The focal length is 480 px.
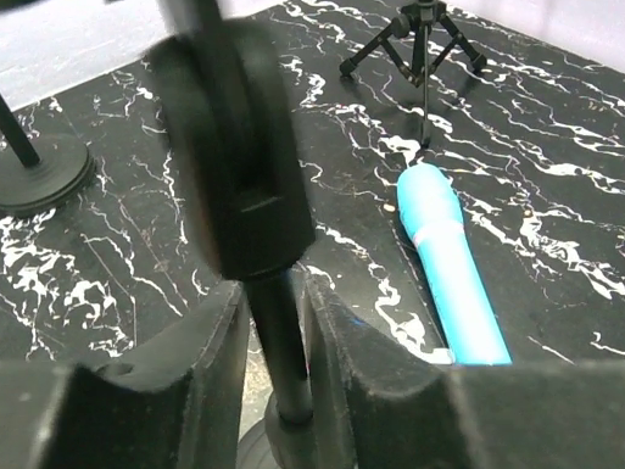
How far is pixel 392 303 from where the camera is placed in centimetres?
35.1

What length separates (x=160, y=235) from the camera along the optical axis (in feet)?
1.333

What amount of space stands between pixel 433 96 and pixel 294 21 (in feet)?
0.832

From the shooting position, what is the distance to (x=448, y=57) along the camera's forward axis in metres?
0.566

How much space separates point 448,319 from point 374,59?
0.373 meters

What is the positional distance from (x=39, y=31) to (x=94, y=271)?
1.078ft

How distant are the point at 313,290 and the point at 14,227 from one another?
0.407 metres

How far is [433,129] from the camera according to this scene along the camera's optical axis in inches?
18.89

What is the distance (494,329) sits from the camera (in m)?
0.302

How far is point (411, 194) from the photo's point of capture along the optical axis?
1.215 feet

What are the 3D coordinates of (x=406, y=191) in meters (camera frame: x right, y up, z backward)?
(0.072, 0.033, -0.375)

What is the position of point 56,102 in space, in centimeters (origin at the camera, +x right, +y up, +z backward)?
(-31.0, 16.0, -55.4)

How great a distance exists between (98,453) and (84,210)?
445mm

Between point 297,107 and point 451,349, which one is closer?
point 451,349

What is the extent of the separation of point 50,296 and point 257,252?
0.355 metres

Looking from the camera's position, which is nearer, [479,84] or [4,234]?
[4,234]

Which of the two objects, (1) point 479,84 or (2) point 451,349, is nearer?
(2) point 451,349

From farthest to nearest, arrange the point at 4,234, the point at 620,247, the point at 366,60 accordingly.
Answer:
the point at 366,60 > the point at 4,234 > the point at 620,247

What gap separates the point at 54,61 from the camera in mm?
550

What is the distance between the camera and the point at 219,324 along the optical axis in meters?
0.097

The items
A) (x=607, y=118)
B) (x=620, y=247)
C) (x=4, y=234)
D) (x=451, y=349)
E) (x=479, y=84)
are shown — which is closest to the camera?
(x=451, y=349)

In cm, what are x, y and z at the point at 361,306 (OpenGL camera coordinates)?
(3.5, -5.2, -35.2)

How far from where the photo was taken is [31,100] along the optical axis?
0.558 metres
